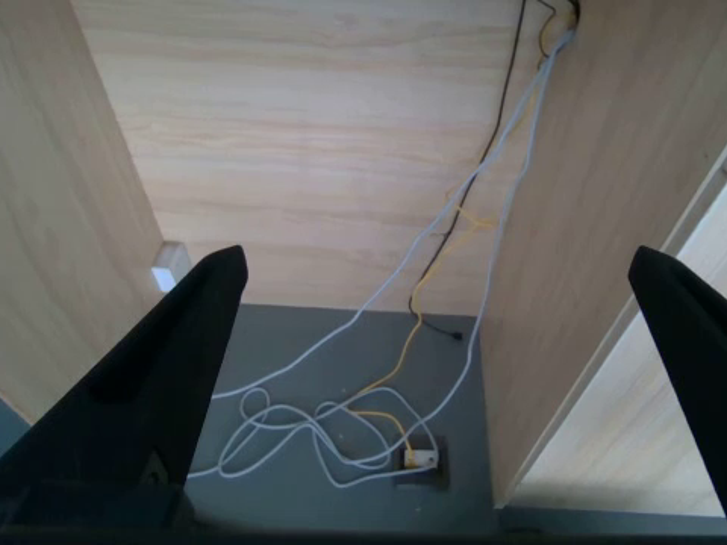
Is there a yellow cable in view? Yes, there is one
Which one is more distant from the lens: the spot at pixel (538,300) or the small plug block near (418,453)? the small plug block near (418,453)
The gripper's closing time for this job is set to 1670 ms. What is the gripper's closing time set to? The gripper's closing time is set to 1670 ms.
Distance of the grey floor near (300,341) from the lens? A rough figure will do. 1.14 m
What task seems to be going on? Possibly handling or tidying loose cables
Find out if the spot at pixel (559,489) is farther than 0.3 m from the camera yes
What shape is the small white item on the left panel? Boxy, like a small block
Next, the distance between the spot at pixel (679,55) and the spot at pixel (538,300). A rough figure will do. 0.40 m
